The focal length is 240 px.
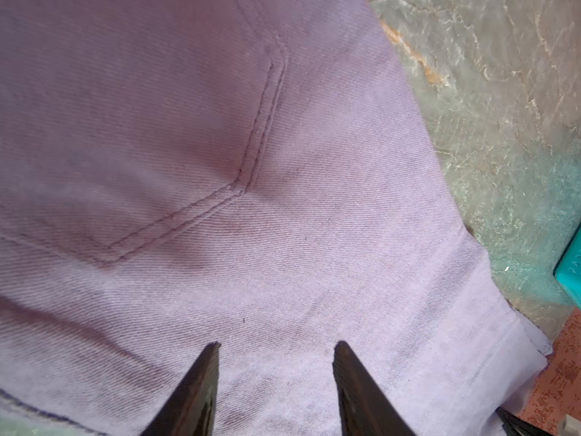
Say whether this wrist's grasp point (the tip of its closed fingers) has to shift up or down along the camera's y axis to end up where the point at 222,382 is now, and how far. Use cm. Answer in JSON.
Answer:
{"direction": "down", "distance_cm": 4.3}

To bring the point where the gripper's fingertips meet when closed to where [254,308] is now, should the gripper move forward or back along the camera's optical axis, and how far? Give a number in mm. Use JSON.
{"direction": "forward", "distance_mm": 49}

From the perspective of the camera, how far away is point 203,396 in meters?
0.074

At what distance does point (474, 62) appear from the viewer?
0.636 feet

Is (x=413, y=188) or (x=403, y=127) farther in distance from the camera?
(x=413, y=188)

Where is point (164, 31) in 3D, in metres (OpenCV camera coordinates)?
(-0.050, -0.069, 0.093)

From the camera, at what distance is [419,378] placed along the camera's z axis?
0.896ft

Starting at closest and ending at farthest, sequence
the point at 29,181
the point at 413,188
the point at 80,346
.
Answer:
1. the point at 29,181
2. the point at 80,346
3. the point at 413,188

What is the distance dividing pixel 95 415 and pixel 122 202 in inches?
4.02

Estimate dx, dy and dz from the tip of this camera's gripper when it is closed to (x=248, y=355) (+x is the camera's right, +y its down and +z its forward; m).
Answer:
(-0.020, 0.028, 0.054)

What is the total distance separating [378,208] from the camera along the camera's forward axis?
175 mm

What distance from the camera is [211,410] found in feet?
0.278

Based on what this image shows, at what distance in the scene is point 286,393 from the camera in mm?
170

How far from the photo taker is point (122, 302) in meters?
0.111

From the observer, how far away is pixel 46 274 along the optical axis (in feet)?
0.302

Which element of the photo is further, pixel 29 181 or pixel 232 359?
pixel 232 359

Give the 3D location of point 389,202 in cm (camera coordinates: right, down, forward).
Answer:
(7.0, -1.1, 18.0)

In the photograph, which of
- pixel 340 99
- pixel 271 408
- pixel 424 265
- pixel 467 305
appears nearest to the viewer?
pixel 340 99

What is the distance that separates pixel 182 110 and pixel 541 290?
0.598m

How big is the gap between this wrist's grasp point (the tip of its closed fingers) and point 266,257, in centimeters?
5.5

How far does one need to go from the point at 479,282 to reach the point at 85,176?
37.7 centimetres

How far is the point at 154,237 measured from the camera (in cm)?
11.1

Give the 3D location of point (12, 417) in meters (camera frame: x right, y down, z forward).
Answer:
(-0.124, 0.083, 0.102)

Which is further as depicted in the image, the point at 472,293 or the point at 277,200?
the point at 472,293

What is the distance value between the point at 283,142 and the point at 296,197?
0.029 m

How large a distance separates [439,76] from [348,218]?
0.382 ft

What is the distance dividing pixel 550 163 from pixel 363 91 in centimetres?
31.7
